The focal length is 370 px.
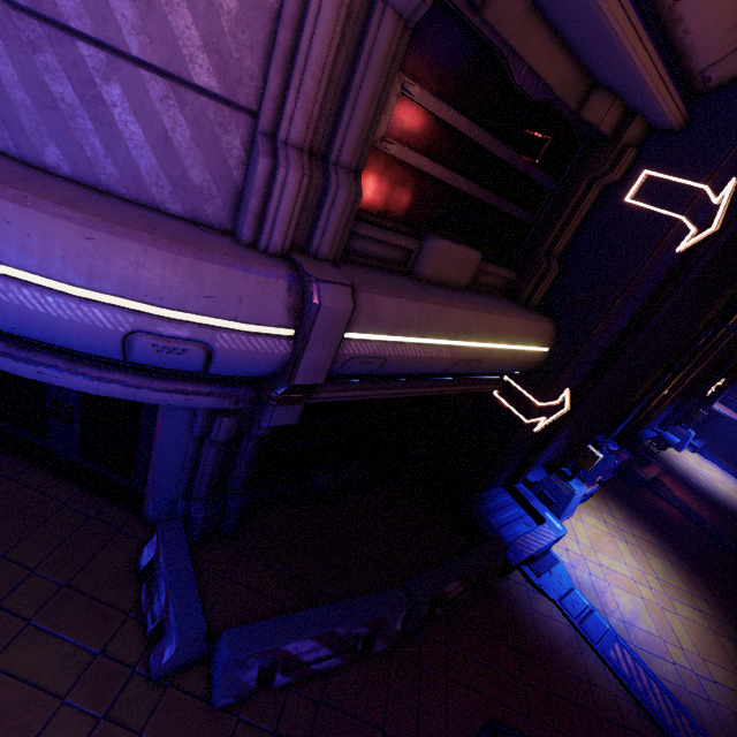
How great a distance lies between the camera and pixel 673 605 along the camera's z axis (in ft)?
28.3

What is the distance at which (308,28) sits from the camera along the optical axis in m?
2.75

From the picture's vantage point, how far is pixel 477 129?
4.44 m

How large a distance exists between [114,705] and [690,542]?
1457 cm

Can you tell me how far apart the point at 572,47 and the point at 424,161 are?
84.6 inches

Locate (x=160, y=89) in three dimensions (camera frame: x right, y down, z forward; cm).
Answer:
(-160, -215, 283)

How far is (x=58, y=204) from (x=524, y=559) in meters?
8.74

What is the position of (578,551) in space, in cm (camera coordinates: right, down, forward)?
(509, 442, 893)

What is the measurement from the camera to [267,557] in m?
5.91

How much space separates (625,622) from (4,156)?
1177cm

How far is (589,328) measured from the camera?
609 cm

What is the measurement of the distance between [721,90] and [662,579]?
10.4m

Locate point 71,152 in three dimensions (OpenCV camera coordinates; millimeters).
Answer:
(-2392, -1742, 2973)

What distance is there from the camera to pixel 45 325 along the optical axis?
8.89 ft

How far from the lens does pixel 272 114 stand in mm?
3043

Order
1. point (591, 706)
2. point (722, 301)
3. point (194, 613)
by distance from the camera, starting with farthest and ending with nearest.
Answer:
point (722, 301)
point (591, 706)
point (194, 613)

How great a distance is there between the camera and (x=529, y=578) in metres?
7.51

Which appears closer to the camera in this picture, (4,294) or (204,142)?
(4,294)

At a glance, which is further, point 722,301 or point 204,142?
point 722,301

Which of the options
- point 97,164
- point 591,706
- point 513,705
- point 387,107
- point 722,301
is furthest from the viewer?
point 722,301

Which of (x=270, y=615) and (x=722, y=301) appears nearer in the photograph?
(x=270, y=615)

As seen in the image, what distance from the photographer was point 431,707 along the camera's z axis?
5062 mm

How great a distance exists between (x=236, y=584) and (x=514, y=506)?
6.64m
